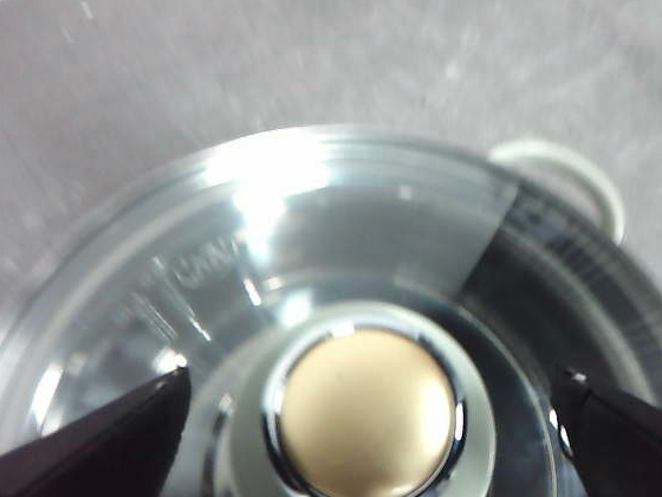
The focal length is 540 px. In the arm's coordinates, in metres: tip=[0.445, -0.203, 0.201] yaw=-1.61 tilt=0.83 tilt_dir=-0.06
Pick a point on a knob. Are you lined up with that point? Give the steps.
Knob: at (365, 420)
Where the gripper would land if lowered vertically: (371, 381)
Offset right in the image: about -0.001 m
Offset up in the image: about -0.011 m
Image right, in the arm's axes = (cos(yaw), sin(yaw)) = (cos(-1.61), sin(-1.61)) = (-0.039, -0.999)
Image up, in the arm's axes = (-sin(yaw), cos(yaw)) = (0.999, -0.039)
Move = offset right * image right + offset up * image up = -0.001 * (-0.039, -0.999) + (-0.011) * (0.999, -0.039) = (-0.011, 0.001) m
Goal = tip + move = (0.445, -0.203) + (-0.011, 0.001) = (0.434, -0.202) m
Distance to move = sqrt((-0.011)^2 + 0.001^2) = 0.011 m
Lined up (within 0.02 m)? 0.011 < 0.02, so yes
